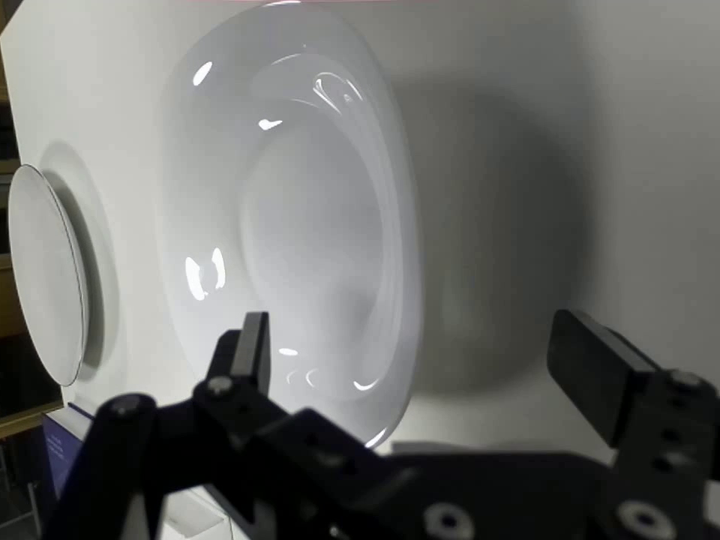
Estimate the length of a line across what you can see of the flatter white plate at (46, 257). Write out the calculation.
Actual span ≈ 24.9 cm
Edges: (30, 166), (69, 384)
Apparent span = √((69 - 30)² + (384 - 166)²) = 221 px
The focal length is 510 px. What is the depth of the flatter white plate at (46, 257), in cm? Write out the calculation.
Distance from the camera = focal length × actual span / apparent span = 510 × 24.9 / 221 = 57.5 cm
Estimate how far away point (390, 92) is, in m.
0.194
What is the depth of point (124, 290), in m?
0.493
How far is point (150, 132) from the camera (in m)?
0.402
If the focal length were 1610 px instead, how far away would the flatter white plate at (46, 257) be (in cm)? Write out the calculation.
Distance from the camera = focal length × actual span / apparent span = 1610 × 24.9 / 221 = 181.4 cm
